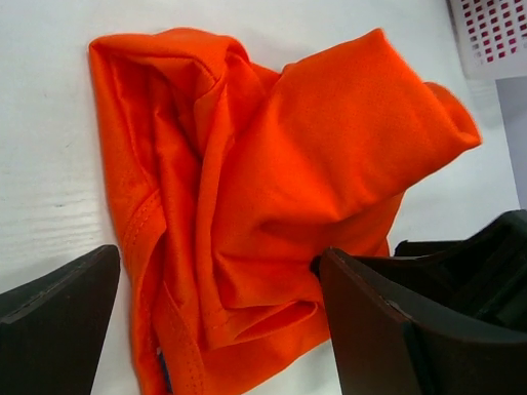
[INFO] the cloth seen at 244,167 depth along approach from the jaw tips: 1.5 inches.
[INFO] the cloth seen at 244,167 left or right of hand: Right.
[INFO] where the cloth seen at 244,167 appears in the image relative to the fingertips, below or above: Above.
